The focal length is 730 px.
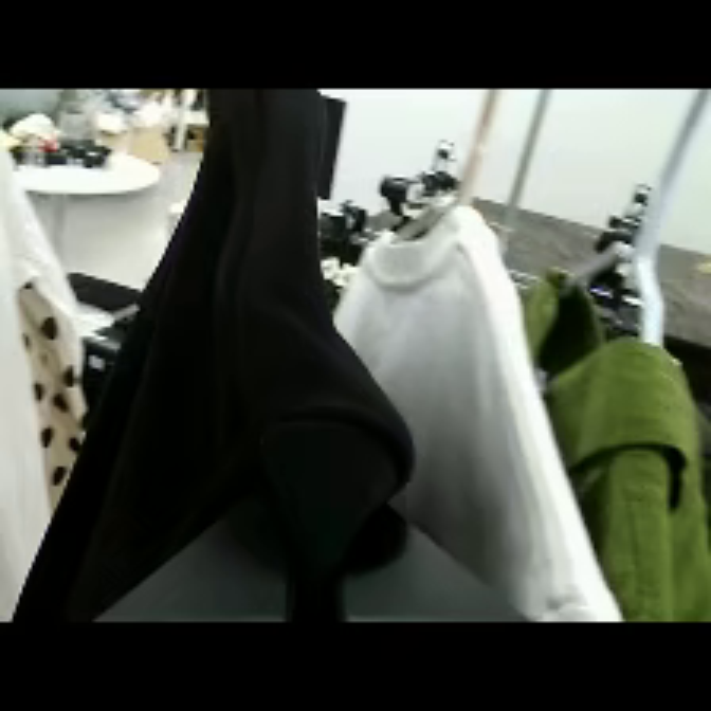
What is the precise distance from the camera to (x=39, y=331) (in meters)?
0.819

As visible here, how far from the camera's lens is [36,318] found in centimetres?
81.5
